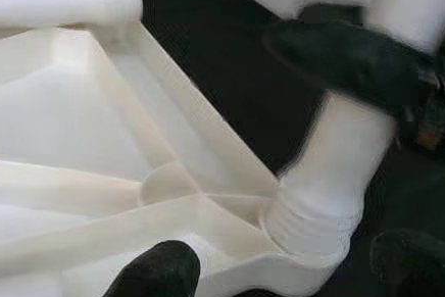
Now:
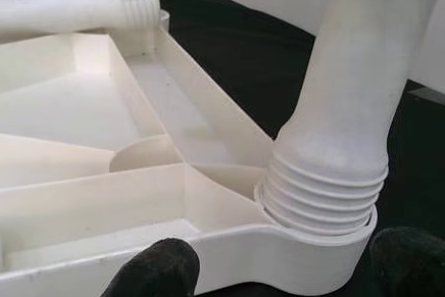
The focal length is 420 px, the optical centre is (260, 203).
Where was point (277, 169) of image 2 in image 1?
[279, 206]
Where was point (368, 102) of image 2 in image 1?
[359, 169]
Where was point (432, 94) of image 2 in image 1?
hidden
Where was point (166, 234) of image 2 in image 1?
hidden
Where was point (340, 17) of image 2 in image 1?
[345, 109]
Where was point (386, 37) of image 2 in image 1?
[378, 129]
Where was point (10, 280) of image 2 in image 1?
out of view
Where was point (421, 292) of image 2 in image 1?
on the gripper
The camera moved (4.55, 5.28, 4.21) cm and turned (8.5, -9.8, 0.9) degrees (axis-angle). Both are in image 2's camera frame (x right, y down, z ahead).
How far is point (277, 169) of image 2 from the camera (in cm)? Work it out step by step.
In image 1: (279, 206)
Lens distortion: small
Without the rotation = (279, 206) rotated by (-8.5, 9.8, -0.9) degrees = (354, 269)
Parallax in y = 269 - 169 = 100 px
Pixels from centre = 269 - 203 = 66 px
Depth = (focal length * move down - pixels from centre * move ahead) / parallax = (420 * 5.28 - 66 * 4.21) / 100 = (2217.6 - 277.86) / 100 = 1939.74 / 100 = 19.4 cm
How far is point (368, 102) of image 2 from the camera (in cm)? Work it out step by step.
In image 1: (359, 169)
Lens distortion: small
Without the rotation = (359, 169) rotated by (-8.5, 9.8, -0.9) degrees = (439, 229)
Parallax in y = 229 - 102 = 127 px
Pixels from centre = 229 - 203 = 26 px
Depth = (focal length * move down - pixels from centre * move ahead) / parallax = (420 * 5.28 - 26 * 4.21) / 127 = (2217.6 - 109.46) / 127 = 2108.14 / 127 = 16.6 cm
